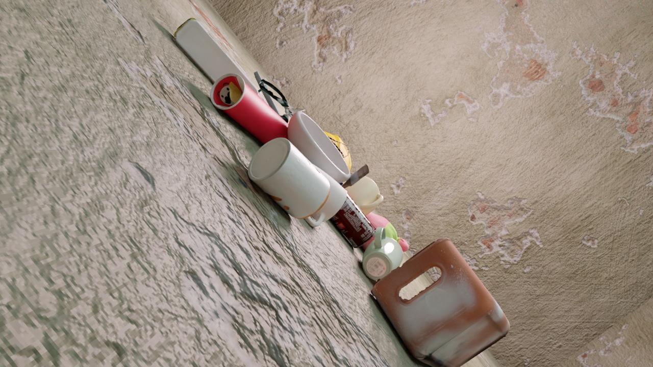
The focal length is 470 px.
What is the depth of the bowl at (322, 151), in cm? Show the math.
Endpoints: (290, 118), (349, 177)
Real span ≈ 17.5 cm
Apparent span = sqrt((349 - 290)^2 + (177 - 118)^2) = 83 px
Distance from the camera = focal length * real span / apparent span = 470 * 17.5 / 83 = 99.1 cm
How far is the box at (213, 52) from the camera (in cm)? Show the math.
Endpoints: (189, 18), (256, 91)
Real span ≈ 20.8 cm
Apparent span = sqrt((256 - 189)^2 + (91 - 18)^2) = 99 px
Distance from the camera = focal length * real span / apparent span = 470 * 20.8 / 99 = 98.7 cm
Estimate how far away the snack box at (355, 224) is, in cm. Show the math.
Endpoints: (341, 207), (369, 240)
Real span ≈ 10.2 cm
Apparent span = sqrt((369 - 341)^2 + (240 - 207)^2) = 43 px
Distance from the camera = focal length * real span / apparent span = 470 * 10.2 / 43 = 111.5 cm
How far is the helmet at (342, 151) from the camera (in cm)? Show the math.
Endpoints: (324, 131), (350, 170)
Real span ≈ 14.8 cm
Apparent span = sqrt((350 - 324)^2 + (170 - 131)^2) = 47 px
Distance from the camera = focal length * real span / apparent span = 470 * 14.8 / 47 = 148.0 cm
